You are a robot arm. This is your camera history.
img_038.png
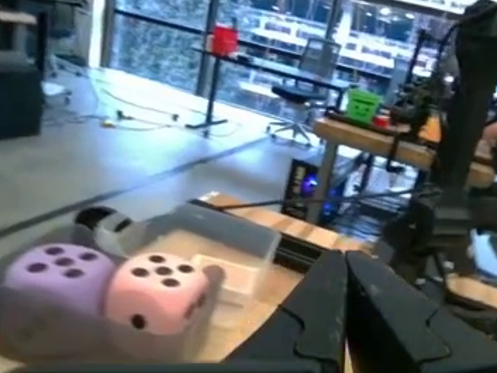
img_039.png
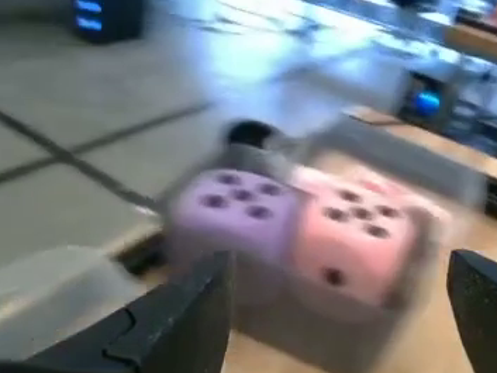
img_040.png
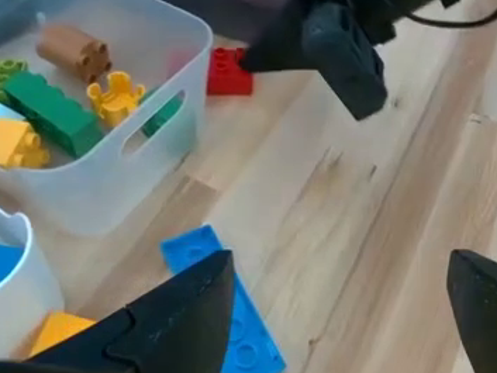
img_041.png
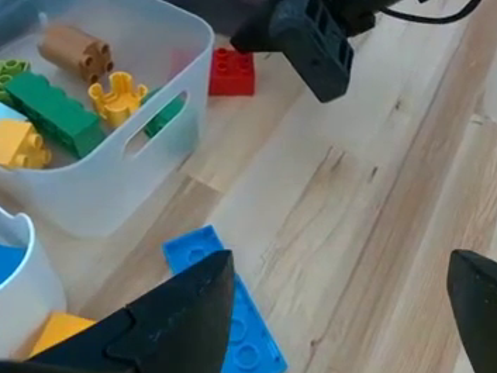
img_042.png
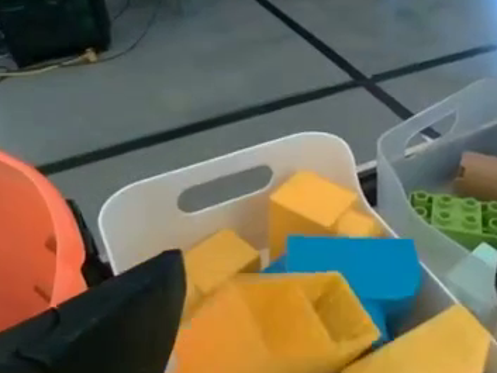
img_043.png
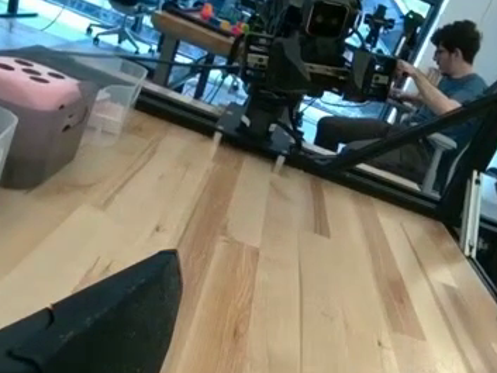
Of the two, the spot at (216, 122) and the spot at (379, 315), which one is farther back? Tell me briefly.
The farther one is the spot at (216, 122).
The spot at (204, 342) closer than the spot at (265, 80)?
yes
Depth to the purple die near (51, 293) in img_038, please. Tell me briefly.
Depth: 0.42m.
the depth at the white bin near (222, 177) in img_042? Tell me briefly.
I'd say 0.25m.
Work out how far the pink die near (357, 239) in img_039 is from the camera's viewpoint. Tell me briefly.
0.32m, roughly.
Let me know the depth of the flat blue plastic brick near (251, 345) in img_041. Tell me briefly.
About 0.25m.
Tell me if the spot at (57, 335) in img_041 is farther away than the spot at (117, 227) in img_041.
no
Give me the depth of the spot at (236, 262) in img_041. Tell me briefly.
I'd say 0.29m.
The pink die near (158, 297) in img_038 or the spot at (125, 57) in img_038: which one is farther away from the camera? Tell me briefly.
That's the spot at (125, 57) in img_038.
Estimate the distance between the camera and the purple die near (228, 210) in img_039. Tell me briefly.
I'd say 0.33m.
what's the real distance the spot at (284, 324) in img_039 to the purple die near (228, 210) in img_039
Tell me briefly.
Somewhere around 0.09m.
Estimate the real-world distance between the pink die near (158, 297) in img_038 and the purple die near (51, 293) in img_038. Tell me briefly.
Around 0.09m.
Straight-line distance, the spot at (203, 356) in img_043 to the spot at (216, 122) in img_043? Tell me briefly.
Roughly 0.50m in a straight line.
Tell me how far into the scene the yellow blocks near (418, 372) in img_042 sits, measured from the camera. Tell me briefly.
Roughly 0.17m from the viewpoint.
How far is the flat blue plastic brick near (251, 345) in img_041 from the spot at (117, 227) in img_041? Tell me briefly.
~0.12m
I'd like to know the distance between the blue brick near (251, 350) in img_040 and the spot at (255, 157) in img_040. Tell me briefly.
About 0.14m, straight-line.
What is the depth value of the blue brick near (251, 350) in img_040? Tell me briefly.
The blue brick near (251, 350) in img_040 sits about 0.25m away.
